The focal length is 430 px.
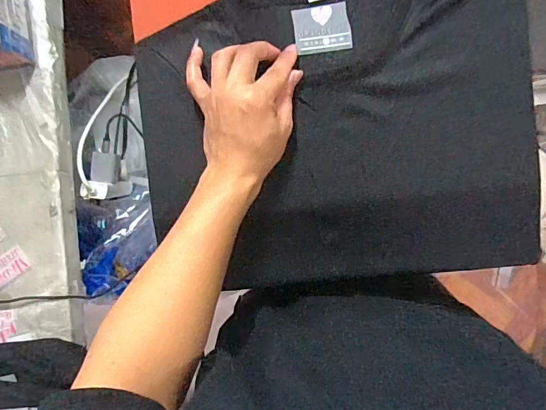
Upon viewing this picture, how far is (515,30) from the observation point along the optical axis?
418mm

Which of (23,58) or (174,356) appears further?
(23,58)

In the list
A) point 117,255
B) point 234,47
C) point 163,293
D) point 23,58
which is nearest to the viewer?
point 163,293

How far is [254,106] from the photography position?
1.253 ft

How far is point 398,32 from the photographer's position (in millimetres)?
428

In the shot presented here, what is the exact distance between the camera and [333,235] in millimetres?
451

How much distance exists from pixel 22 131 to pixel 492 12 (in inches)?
23.84

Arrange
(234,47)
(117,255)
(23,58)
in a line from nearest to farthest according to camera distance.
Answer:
(234,47), (23,58), (117,255)

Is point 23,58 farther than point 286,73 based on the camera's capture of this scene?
Yes

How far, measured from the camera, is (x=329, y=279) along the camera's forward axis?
1.462 ft

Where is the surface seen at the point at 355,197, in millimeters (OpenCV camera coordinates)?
(87, -7, 452)

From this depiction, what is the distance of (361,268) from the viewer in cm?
45.0

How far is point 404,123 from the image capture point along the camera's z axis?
1.446ft

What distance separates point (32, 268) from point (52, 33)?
1.120ft

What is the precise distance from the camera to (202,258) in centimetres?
36.8

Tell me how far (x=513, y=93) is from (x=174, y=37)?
34.6cm

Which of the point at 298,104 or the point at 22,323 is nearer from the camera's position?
the point at 298,104

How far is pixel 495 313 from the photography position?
131.8cm

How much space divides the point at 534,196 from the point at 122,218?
24.11 inches

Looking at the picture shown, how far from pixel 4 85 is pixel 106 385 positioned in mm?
500

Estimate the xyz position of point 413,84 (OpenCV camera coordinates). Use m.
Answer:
(0.142, -0.122, 0.434)

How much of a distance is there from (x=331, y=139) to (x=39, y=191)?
424 millimetres

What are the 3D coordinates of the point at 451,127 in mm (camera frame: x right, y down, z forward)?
(181, -78, 439)
